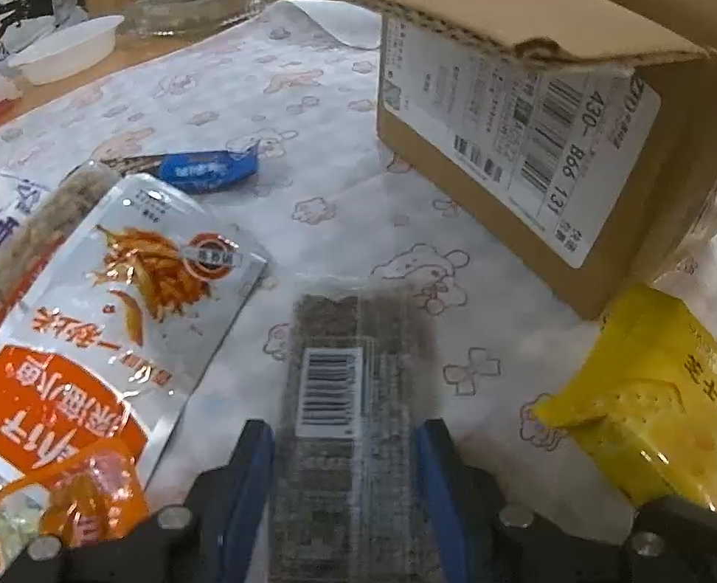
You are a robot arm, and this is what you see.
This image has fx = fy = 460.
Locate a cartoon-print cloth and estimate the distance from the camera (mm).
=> <316, 110>, 267 mm
